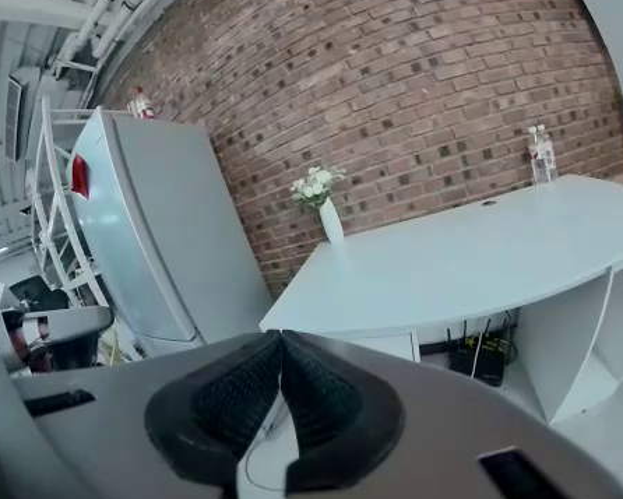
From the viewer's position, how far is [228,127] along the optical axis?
90.9 centimetres

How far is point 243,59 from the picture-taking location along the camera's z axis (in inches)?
29.54

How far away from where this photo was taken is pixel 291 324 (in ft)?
1.58

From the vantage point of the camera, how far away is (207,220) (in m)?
0.81

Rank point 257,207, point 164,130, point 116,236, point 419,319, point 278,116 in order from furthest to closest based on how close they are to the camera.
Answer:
point 257,207 > point 278,116 > point 164,130 > point 116,236 > point 419,319

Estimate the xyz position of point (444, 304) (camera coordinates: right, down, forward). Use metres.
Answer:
(0.258, 0.107, 0.379)

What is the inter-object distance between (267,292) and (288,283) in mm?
128

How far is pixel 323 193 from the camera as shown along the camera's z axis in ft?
2.58

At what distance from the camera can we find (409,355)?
467 mm

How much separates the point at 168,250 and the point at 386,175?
878 millimetres

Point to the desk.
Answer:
(486, 255)

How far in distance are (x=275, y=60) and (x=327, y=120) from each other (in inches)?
15.28

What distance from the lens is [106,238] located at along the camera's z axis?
1.838ft

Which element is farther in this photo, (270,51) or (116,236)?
(270,51)

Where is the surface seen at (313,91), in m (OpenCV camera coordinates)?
(0.026, -0.671, 0.760)

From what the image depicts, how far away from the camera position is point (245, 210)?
3.486ft

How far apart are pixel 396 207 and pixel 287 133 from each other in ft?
1.90

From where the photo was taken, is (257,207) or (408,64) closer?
(408,64)
